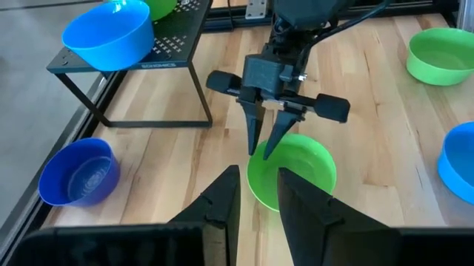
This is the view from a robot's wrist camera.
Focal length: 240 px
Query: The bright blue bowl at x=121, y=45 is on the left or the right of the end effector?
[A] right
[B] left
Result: [B]
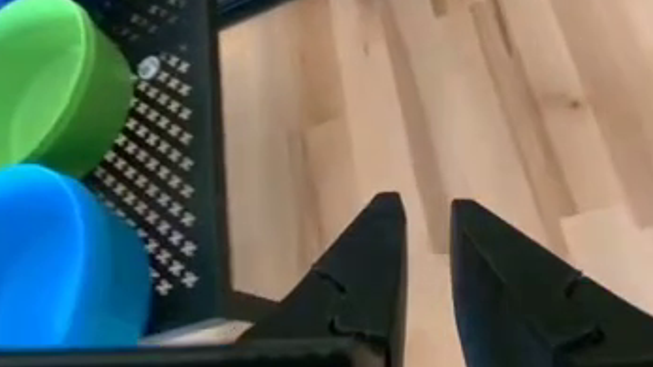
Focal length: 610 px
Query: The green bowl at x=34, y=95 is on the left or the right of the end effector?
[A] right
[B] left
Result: [B]
